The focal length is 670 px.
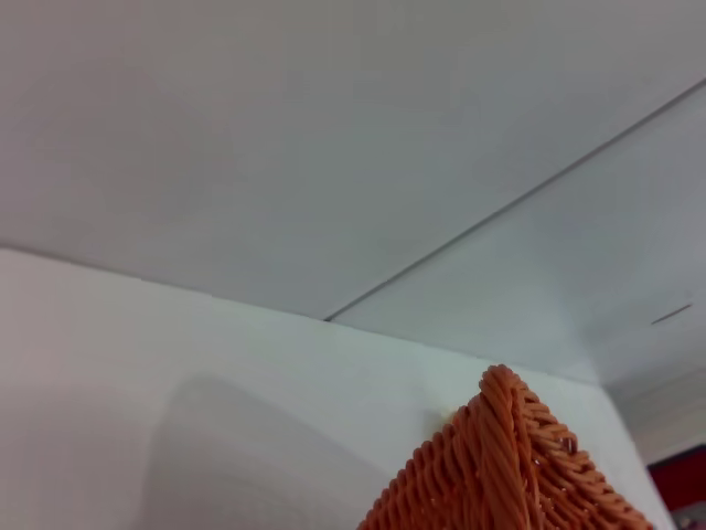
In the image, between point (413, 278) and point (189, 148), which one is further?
point (413, 278)

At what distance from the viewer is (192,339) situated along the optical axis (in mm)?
332

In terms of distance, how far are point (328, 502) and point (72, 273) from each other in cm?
17.0

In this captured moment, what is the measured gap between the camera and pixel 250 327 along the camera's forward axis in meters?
0.37

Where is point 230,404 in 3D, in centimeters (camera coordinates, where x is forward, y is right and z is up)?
(32.8, -5.6, -6.7)

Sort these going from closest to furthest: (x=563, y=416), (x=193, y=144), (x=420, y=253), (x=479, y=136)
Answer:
(x=193, y=144)
(x=479, y=136)
(x=420, y=253)
(x=563, y=416)

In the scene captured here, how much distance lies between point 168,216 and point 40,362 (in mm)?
78

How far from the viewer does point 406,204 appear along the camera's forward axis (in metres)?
0.34

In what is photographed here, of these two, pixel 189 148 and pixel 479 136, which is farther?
pixel 479 136

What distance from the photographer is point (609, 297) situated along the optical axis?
0.57 m

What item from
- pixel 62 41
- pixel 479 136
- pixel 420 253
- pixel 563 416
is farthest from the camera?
pixel 563 416

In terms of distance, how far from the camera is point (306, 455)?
35.3 centimetres

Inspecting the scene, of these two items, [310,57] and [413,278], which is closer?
[310,57]

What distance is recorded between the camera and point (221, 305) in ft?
1.20

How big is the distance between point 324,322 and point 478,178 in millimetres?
149

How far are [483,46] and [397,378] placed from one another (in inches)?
10.59

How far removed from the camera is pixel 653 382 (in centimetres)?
95.9

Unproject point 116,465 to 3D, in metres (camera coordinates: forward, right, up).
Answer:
(0.262, -0.089, -0.076)

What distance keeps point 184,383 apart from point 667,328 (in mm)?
584

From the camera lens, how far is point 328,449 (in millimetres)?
370

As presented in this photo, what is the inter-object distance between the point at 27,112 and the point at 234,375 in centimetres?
16.8

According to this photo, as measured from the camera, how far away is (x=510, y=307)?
52.2 cm

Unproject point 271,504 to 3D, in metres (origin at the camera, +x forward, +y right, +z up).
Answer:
(0.315, -0.034, -0.110)
